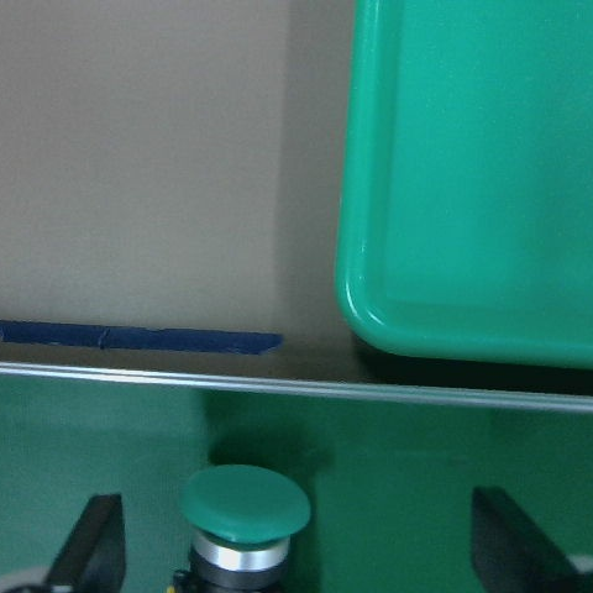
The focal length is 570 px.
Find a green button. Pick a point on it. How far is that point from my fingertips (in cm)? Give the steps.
Where the fingertips would meet: at (293, 503), depth ≈ 16.0 cm
Green button: at (239, 503), depth ≈ 18.4 cm
Ahead = object depth - fingertip depth = 18.4 - 16.0 = 2.4 cm
Right of the fingertips ≈ -1.6 cm
Down from the fingertips ≈ 0.9 cm
Total distance = √(ahead² + right² + down²) = √(2.4² + (-1.6)² + 0.9²) = 3.0 cm
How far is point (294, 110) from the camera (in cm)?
25.2
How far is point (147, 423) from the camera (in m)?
0.191
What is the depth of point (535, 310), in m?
0.243
